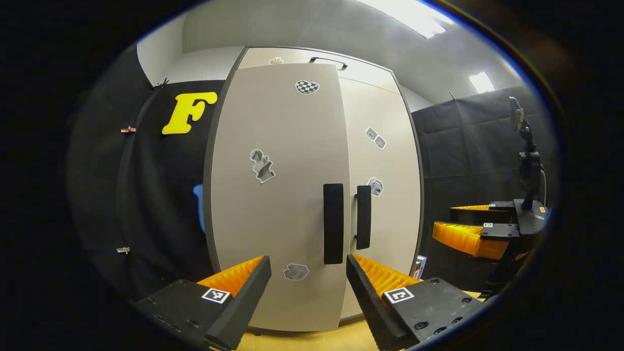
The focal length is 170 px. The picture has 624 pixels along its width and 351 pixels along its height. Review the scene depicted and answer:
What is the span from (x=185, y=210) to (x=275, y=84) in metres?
0.752

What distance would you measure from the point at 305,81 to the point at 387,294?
39.4cm

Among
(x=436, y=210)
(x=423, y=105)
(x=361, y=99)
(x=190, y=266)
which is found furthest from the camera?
(x=423, y=105)

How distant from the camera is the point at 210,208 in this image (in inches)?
10.43

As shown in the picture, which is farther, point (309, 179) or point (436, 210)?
point (436, 210)

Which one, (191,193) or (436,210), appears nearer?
(191,193)

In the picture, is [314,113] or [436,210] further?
[436,210]

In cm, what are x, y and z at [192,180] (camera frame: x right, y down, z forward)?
(-58.6, 2.2, 64.8)

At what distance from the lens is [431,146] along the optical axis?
3.023 ft

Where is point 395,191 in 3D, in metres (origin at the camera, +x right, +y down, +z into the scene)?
(0.207, 0.042, 0.365)

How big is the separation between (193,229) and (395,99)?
1046mm

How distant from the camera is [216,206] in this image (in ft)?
0.876

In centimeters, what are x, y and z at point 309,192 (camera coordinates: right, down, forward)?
(-0.4, 3.3, 27.5)

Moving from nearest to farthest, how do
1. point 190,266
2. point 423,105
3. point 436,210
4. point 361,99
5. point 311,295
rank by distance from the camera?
1. point 311,295
2. point 361,99
3. point 190,266
4. point 436,210
5. point 423,105

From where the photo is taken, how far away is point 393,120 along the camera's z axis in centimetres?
39.5

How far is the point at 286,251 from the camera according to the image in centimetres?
26.1

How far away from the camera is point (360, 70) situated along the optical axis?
0.411m

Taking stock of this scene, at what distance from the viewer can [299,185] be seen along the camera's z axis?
10.87 inches

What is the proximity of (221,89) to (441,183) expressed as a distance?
62.39 inches

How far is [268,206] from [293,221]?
52mm

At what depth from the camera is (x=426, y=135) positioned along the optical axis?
37.36 inches

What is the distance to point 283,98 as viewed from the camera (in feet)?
0.973

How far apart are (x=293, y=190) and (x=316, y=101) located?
0.199m
